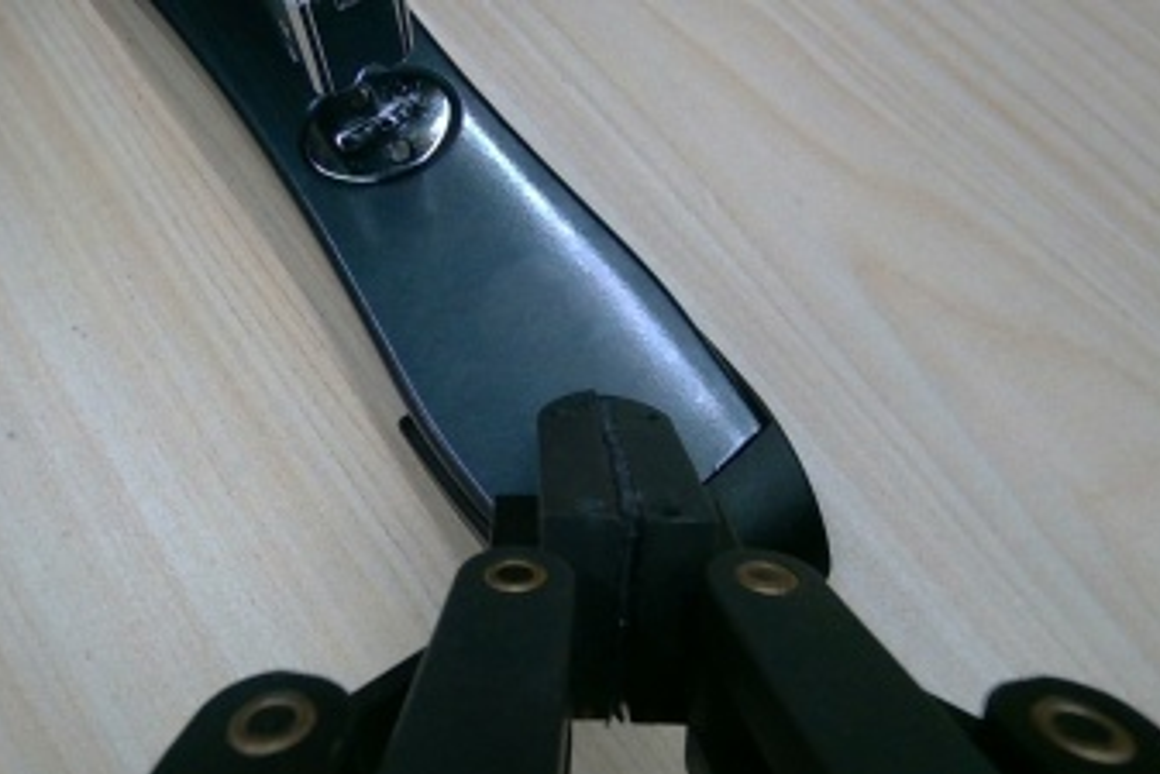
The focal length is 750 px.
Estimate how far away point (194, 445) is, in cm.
12.8
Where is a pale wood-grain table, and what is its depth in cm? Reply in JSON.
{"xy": [46, 428], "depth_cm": 12.9}
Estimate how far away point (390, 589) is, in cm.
12.1
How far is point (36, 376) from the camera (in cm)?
13.1
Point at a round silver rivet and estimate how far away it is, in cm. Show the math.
Pixel: (380, 125)
Endpoints: (305, 154), (449, 97)
Apparent size = √((449 - 305)² + (154 - 97)²) = 155 px
Real size ≈ 2.8 cm
Distance = focal length × real size / apparent size = 750 × 2.8 / 155 = 13.5 cm
